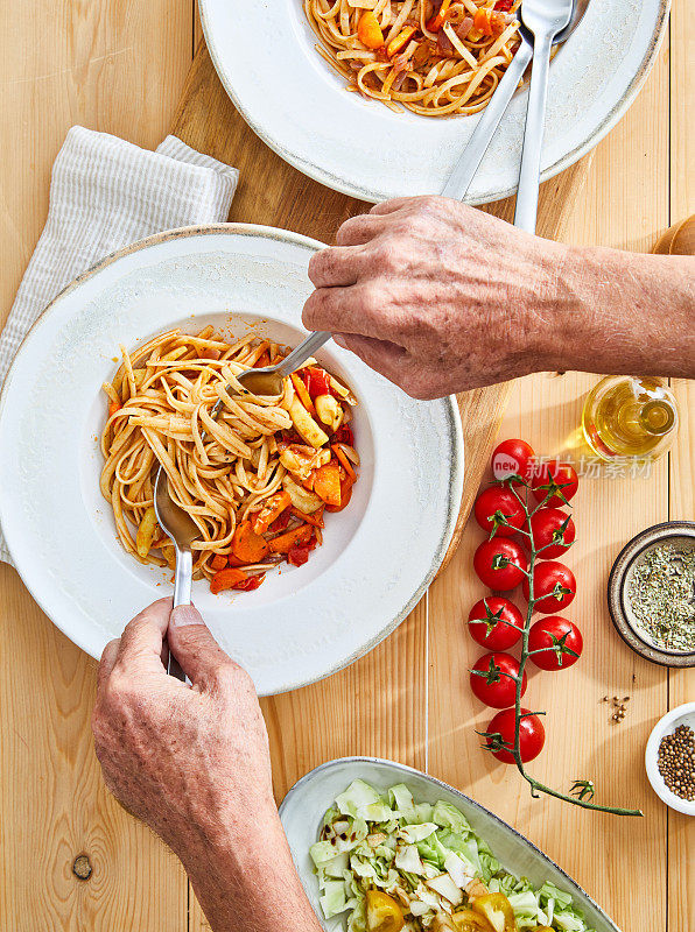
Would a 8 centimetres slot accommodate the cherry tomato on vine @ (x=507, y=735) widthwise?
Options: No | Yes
Yes
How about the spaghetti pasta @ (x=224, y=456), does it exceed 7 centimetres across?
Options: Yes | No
Yes
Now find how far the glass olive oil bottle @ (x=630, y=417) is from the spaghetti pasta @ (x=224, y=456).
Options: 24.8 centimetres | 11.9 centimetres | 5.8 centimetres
24.8 centimetres
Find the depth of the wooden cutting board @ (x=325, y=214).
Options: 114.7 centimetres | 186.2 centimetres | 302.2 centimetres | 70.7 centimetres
70.7 centimetres
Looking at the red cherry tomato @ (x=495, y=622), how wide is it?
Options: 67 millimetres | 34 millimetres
34 millimetres
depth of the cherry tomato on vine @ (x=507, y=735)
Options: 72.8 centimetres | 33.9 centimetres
72.8 centimetres
